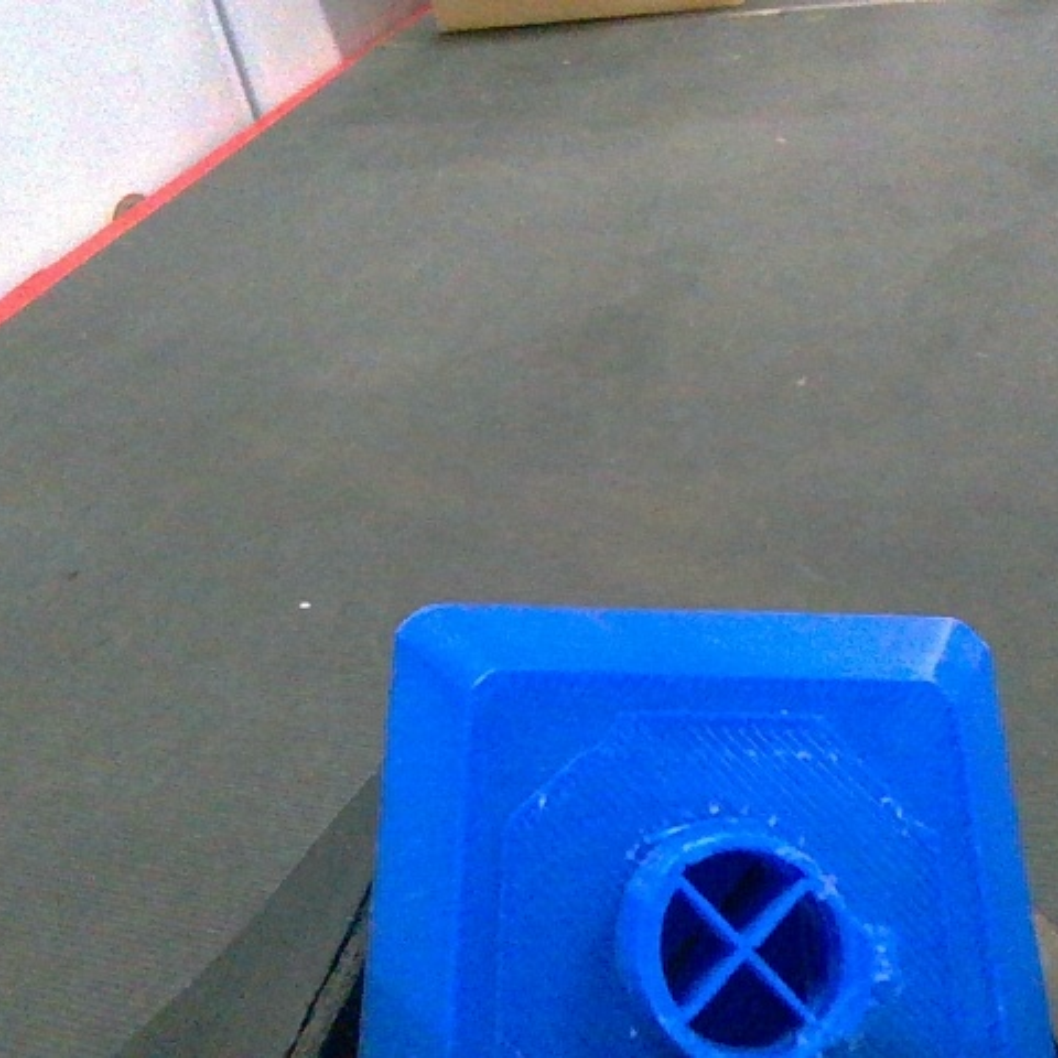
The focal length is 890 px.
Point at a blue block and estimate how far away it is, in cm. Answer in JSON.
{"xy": [702, 836], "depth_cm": 6.3}
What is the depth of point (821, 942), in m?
0.062
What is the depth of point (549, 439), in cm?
49.9
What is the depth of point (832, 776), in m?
0.065
